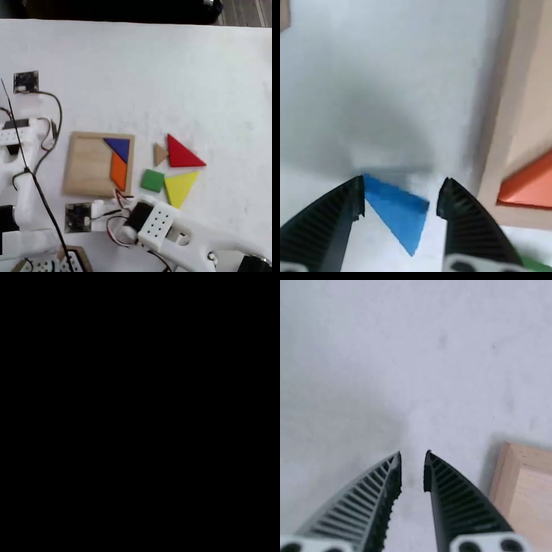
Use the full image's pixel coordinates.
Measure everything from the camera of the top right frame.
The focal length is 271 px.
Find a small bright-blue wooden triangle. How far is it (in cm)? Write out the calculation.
Location: (397, 207)
Endpoints: (381, 220), (414, 194)
Apparent span = sqrt((414 - 381)^2 + (220 - 194)^2) = 42 px
Real span: about 1.9 cm
Distance from the camera = focal length * real span / apparent span = 271 * 1.9 / 42 = 12.3 cm
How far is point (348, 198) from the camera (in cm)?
11.0
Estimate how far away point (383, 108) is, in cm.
11.6
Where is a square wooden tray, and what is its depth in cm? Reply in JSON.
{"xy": [517, 90], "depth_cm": 11.7}
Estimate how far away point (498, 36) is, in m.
0.11
